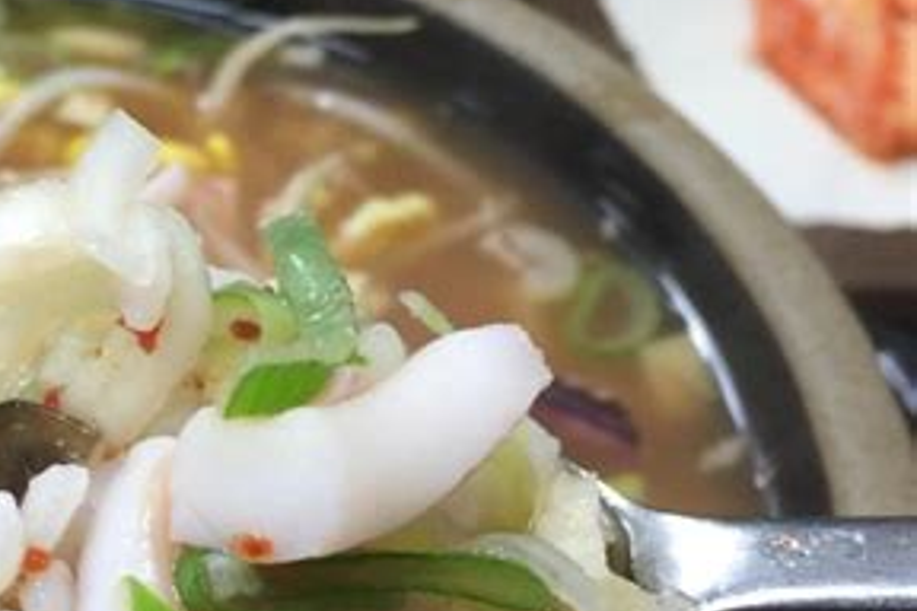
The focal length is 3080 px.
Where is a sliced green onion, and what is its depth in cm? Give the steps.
Position in the image: (351, 587)
Edges: (176, 587), (546, 587)
Apparent span = 546 − 176 = 370 px
Physical span ≈ 2.5 cm
Depth = focal length × physical span ÷ apparent span = 3080 × 2.5 ÷ 370 = 20.8 cm
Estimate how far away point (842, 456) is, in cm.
25.1
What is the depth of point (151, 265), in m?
0.210
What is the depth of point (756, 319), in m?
0.269
